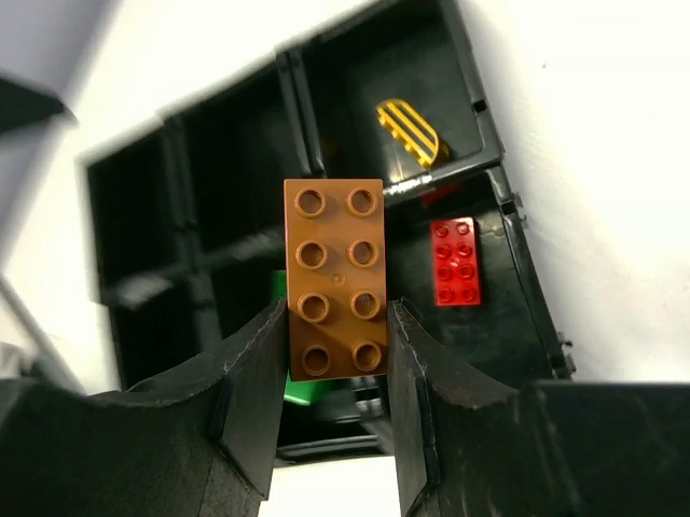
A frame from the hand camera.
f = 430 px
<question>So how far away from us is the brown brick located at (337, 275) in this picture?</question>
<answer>133 mm</answer>
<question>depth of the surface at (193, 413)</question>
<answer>60 mm</answer>
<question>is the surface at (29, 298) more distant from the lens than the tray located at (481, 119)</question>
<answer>yes</answer>
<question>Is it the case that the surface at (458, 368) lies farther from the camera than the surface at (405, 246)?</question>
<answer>no</answer>
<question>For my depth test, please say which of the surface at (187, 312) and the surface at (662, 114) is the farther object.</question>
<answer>the surface at (187, 312)</answer>
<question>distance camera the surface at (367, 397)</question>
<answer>274 mm</answer>
